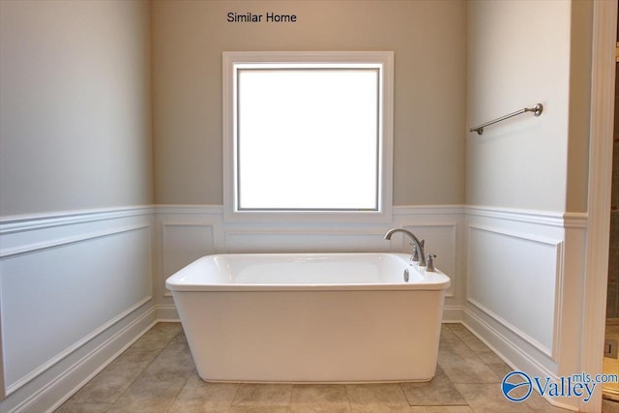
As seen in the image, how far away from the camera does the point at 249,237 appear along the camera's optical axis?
2.62 m

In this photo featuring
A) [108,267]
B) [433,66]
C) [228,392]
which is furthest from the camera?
[433,66]

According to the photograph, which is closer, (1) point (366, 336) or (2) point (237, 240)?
(1) point (366, 336)

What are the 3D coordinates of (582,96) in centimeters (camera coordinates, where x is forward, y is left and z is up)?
(155, -128, 52)

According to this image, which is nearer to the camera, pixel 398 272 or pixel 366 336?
pixel 366 336

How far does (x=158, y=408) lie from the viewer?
1.59 m

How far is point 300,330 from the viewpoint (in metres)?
1.72

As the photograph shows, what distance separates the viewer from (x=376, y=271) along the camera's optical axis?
2.44 metres

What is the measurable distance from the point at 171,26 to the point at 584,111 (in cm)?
272

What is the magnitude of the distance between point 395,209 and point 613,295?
1756 millimetres

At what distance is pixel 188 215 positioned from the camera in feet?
8.61

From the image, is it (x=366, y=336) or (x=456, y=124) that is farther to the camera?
(x=456, y=124)

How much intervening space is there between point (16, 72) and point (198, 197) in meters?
1.36

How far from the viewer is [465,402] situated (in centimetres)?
162

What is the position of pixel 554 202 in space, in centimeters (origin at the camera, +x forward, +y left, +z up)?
(166, -123, 2)

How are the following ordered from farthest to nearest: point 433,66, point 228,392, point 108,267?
point 433,66 → point 108,267 → point 228,392

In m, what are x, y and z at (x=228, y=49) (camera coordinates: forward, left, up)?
(2.54, 0.62, 1.21)

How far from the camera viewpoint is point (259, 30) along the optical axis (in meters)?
2.52

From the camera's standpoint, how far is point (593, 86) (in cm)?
152

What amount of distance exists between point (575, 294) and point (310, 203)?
70.0 inches

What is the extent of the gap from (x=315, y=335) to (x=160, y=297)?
1.55m

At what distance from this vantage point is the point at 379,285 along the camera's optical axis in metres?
1.67

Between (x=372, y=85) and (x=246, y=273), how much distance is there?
1.78 m
